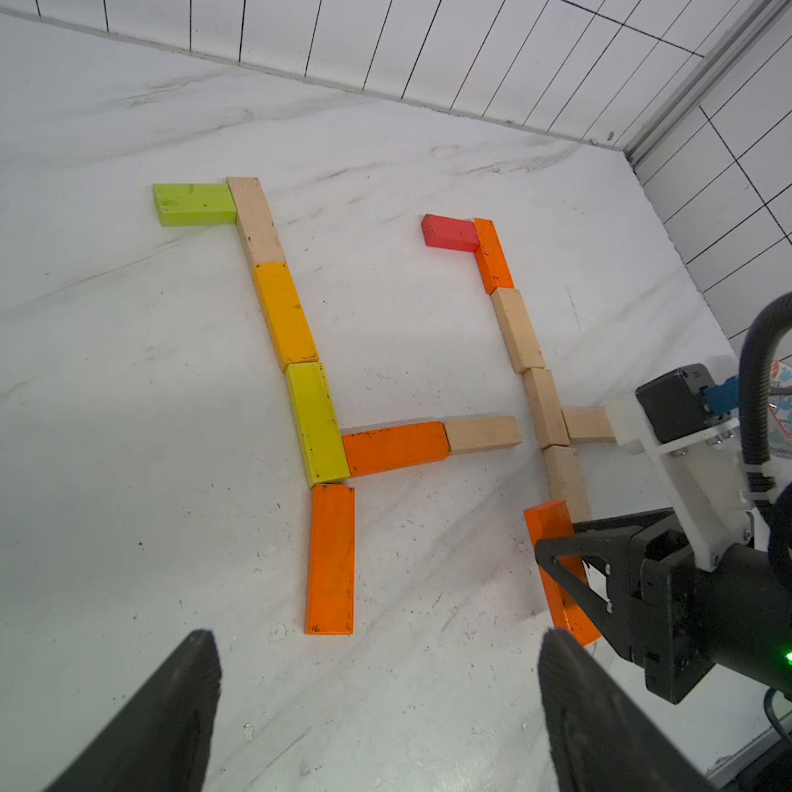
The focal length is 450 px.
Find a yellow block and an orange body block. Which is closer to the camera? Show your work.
Yellow block: pixel (305, 375), depth ≈ 34.1 cm
Orange body block: pixel (495, 273), depth ≈ 47.3 cm
Depths: 34.1 < 47.3
Closer to the camera: yellow block
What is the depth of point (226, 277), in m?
0.364
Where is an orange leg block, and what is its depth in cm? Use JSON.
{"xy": [548, 518], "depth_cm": 31.2}
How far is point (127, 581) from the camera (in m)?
0.259
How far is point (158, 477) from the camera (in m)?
0.287
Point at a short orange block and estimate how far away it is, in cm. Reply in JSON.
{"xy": [416, 443], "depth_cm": 35.3}
